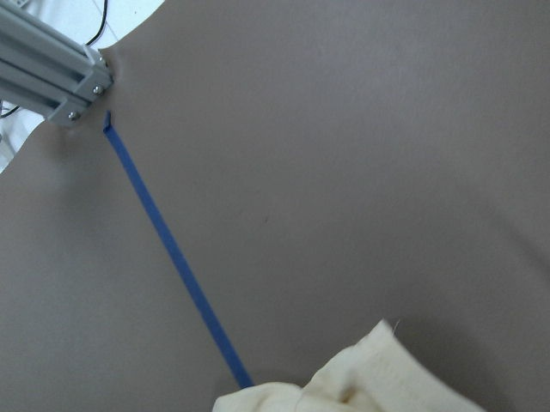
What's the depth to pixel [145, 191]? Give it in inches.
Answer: approx. 13 inches
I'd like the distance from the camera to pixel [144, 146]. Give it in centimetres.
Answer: approx. 33 centimetres
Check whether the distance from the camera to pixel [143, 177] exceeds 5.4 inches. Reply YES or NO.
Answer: YES
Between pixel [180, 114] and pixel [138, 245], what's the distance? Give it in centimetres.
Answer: approx. 11 centimetres
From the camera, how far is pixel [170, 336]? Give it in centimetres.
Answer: approx. 29 centimetres
